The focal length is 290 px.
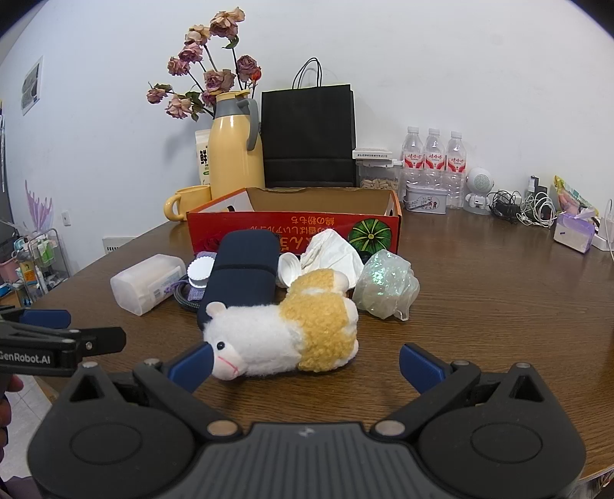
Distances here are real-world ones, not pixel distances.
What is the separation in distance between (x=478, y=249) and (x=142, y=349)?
20.58 inches

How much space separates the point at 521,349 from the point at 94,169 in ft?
5.274

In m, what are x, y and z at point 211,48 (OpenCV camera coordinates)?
(-0.329, -0.782, 0.704)

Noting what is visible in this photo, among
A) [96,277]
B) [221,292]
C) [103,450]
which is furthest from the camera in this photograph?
[96,277]

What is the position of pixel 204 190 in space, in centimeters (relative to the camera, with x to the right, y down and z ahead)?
(-26.0, -21.8, 66.4)

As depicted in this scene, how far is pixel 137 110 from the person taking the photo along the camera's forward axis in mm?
861

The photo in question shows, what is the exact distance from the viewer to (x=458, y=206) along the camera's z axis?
2.408 ft

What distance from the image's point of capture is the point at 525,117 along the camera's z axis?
57.3cm

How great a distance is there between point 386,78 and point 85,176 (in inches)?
55.83

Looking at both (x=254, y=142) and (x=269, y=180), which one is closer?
(x=254, y=142)

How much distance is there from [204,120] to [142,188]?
41.7 cm

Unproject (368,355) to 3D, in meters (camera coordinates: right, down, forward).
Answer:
(0.051, 0.067, 0.232)

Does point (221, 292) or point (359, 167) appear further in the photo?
point (359, 167)

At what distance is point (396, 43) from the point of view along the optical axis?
0.590 metres

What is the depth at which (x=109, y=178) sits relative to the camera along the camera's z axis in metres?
1.028

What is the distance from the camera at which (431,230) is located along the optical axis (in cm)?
54.2

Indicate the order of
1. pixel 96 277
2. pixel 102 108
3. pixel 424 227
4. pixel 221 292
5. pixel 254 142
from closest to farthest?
1. pixel 221 292
2. pixel 96 277
3. pixel 424 227
4. pixel 254 142
5. pixel 102 108

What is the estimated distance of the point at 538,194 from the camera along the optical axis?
0.611 metres

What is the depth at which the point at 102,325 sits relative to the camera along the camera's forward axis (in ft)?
0.888

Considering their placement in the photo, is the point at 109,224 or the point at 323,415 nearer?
the point at 323,415

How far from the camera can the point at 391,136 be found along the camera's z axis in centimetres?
73.1

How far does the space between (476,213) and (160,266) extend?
769 millimetres

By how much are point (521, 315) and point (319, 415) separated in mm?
258
